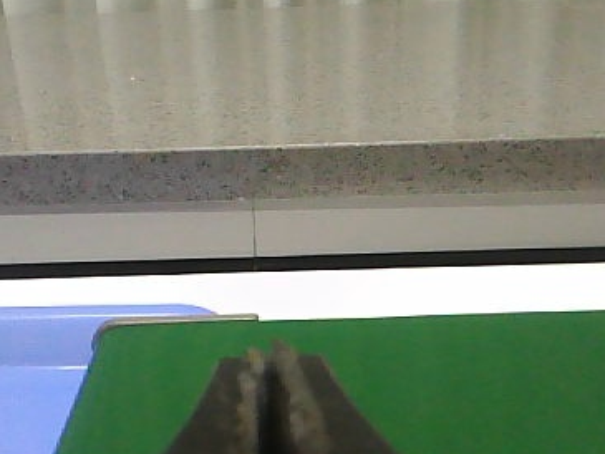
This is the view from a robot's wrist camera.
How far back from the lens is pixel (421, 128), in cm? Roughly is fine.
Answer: I'd estimate 58 cm.
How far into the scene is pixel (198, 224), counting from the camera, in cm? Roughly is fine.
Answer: Close to 58 cm.
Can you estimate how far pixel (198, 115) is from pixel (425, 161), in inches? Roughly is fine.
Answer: Approximately 7 in.
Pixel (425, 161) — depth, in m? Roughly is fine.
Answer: I'd say 0.56 m.
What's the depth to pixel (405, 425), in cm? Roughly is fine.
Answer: It's 32 cm away.
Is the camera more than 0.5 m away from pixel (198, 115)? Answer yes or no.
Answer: Yes
